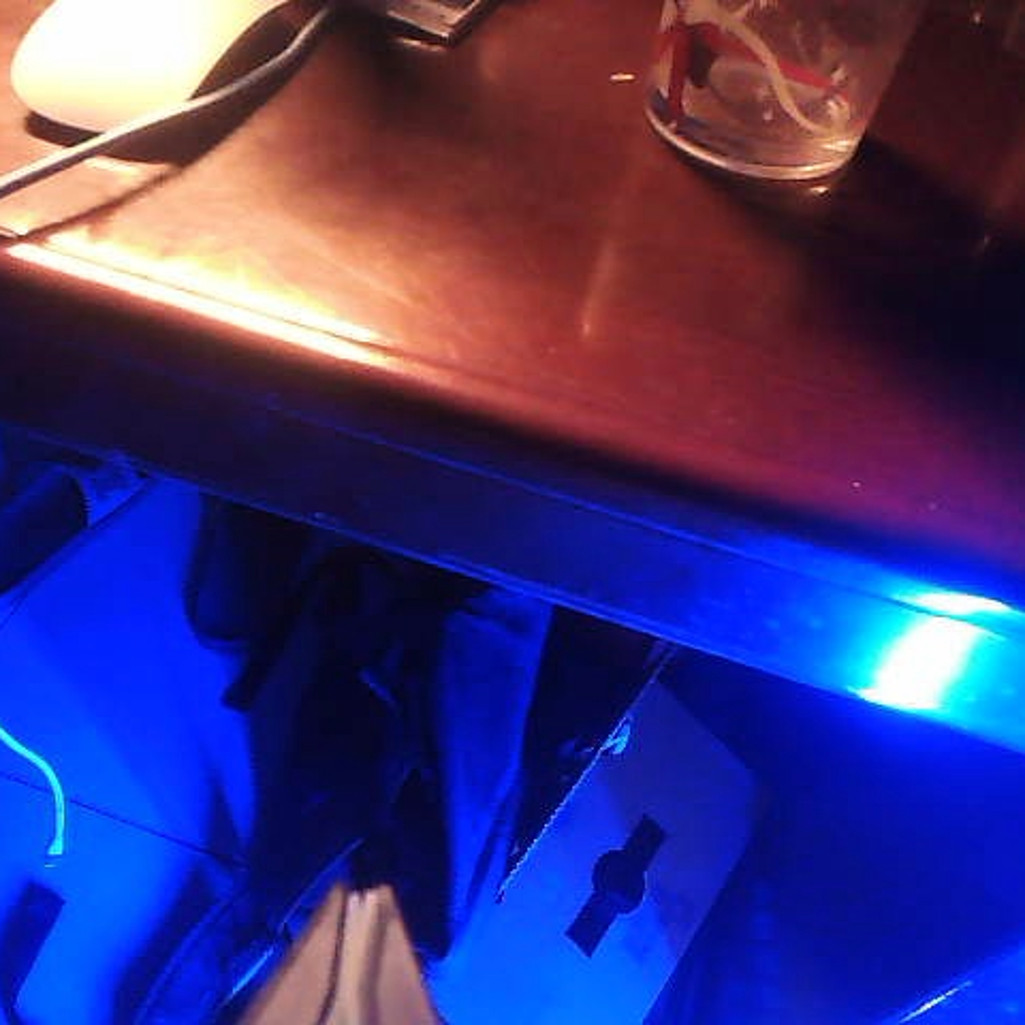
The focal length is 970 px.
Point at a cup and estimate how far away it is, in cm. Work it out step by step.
Position in the image: (767, 86)
Edges: (652, 89), (882, 89)
Apparent span = 882 − 652 = 230 px
Real span ≈ 7.1 cm
Depth = focal length × real span ÷ apparent span = 970 × 7.1 ÷ 230 = 29.9 cm
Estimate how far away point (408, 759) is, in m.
0.68
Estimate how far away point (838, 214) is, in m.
0.31
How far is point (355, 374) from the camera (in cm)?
24.2
